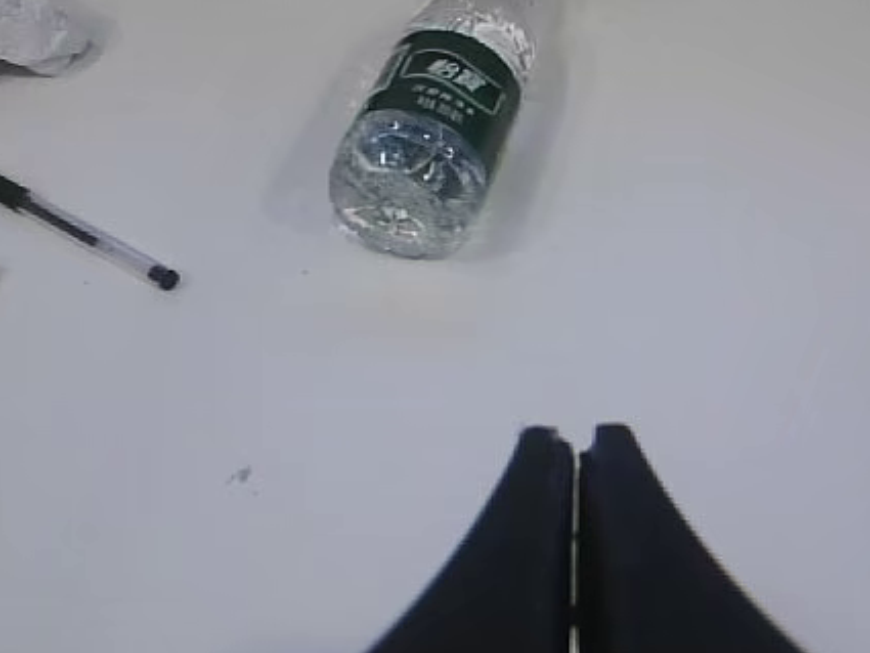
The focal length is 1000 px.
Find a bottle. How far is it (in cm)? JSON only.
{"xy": [422, 146], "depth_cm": 39.5}
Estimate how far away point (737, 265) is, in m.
0.428
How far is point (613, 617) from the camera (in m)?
0.078
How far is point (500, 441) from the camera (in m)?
0.372
